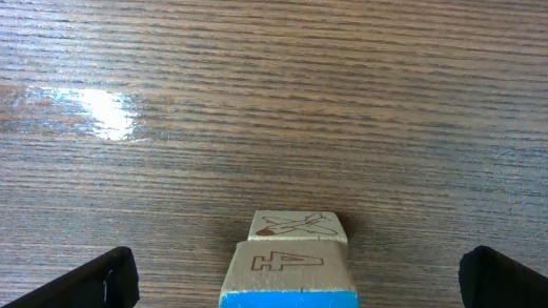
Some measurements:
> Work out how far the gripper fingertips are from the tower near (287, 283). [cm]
1.5 cm.
